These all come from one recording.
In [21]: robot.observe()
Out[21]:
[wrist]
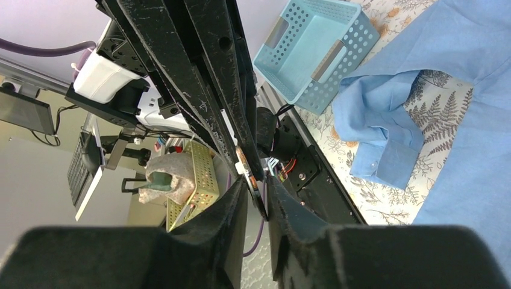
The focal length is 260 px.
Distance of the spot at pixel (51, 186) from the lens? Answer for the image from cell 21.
2.091m
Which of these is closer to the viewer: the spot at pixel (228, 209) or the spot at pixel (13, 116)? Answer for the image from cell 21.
The spot at pixel (228, 209)
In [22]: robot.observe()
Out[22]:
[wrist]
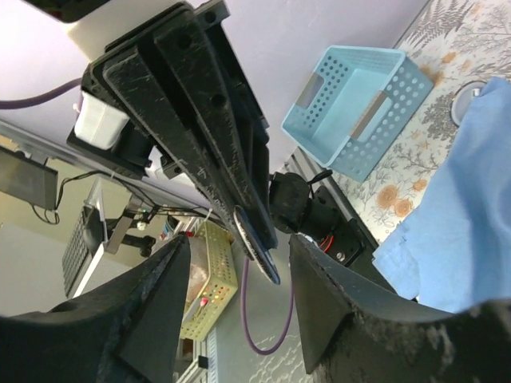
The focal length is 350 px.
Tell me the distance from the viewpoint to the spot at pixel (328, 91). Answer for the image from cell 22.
0.794m
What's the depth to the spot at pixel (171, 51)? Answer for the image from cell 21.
0.142m
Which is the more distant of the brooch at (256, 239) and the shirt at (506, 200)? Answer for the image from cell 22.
The shirt
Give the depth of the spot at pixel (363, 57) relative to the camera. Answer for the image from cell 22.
0.672m
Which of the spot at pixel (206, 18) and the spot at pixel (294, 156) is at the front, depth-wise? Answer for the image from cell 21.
The spot at pixel (206, 18)
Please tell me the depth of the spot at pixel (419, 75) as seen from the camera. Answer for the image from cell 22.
0.534m
